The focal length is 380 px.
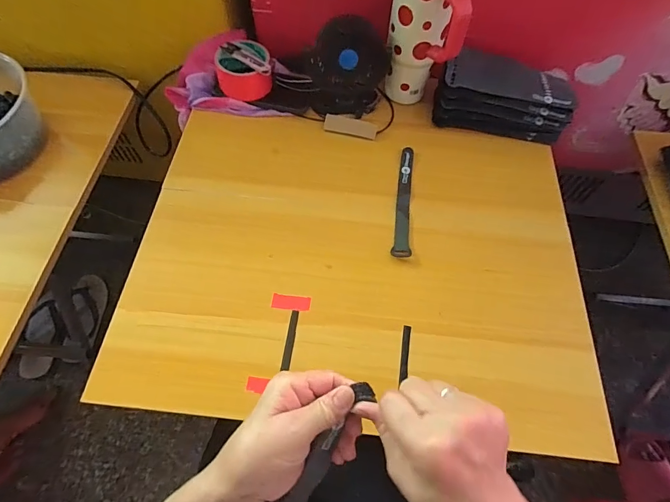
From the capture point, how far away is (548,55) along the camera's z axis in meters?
0.68

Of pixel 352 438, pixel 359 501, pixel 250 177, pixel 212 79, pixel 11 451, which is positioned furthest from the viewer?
pixel 11 451

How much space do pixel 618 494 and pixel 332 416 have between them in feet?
3.16

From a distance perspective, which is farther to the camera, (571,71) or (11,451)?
(11,451)

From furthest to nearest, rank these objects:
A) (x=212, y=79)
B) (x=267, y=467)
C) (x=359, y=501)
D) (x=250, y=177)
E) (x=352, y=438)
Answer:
1. (x=212, y=79)
2. (x=250, y=177)
3. (x=359, y=501)
4. (x=352, y=438)
5. (x=267, y=467)

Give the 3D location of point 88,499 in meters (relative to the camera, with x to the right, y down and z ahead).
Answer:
(-0.558, 0.564, 0.858)

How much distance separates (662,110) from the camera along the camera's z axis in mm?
690

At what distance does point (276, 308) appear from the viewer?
481 mm

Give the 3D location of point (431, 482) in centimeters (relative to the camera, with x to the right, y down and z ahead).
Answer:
(6.0, 14.5, 23.6)

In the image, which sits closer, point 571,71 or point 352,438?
point 352,438

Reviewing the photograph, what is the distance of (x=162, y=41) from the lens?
0.80 m

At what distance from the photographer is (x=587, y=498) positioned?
86.9cm

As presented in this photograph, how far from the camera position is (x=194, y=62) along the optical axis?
0.65m

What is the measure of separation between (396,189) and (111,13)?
2.222ft

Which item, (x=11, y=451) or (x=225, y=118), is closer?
(x=225, y=118)

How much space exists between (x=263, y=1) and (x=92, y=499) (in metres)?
1.09

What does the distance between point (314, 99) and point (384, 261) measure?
12.27 inches

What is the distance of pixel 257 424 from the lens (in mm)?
275

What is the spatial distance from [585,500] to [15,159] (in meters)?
1.34

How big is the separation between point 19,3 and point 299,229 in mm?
694

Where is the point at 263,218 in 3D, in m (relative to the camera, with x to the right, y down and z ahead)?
(-0.101, -0.046, 0.538)

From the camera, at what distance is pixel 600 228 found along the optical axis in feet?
3.76

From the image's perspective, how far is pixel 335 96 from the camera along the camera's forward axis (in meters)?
0.63
